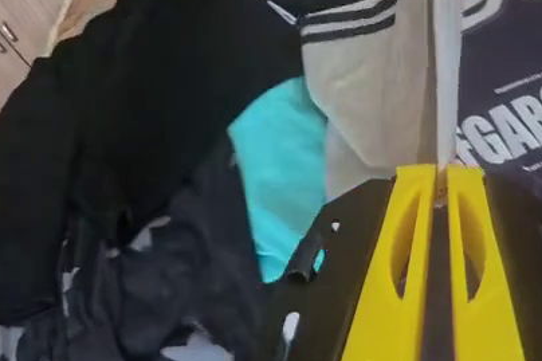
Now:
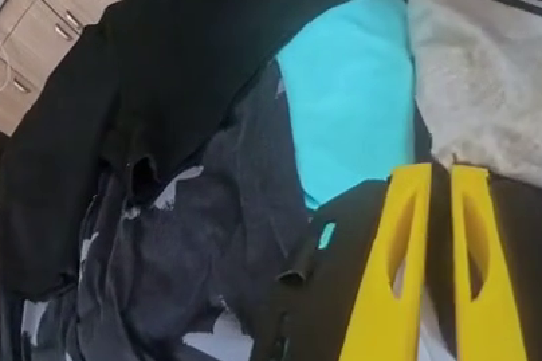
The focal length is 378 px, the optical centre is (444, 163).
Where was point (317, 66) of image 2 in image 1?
[261, 141]
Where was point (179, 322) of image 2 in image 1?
[157, 339]
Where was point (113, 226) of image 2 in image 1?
[92, 262]
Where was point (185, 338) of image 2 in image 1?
[163, 351]
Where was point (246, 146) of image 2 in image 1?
[208, 203]
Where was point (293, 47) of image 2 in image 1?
[241, 123]
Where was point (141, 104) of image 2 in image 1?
[105, 152]
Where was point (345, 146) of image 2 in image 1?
[284, 210]
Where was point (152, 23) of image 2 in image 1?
[109, 74]
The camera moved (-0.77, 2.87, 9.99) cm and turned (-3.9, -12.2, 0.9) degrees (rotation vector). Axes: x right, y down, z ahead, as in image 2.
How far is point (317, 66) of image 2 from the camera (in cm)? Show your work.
Same point in image 1: (261, 141)
Lens distortion: too large to triangulate
Estimated depth ≈ 26.1 cm
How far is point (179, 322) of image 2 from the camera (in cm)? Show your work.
Same point in image 1: (157, 339)
Lens distortion: too large to triangulate
Estimated depth ≈ 19.8 cm
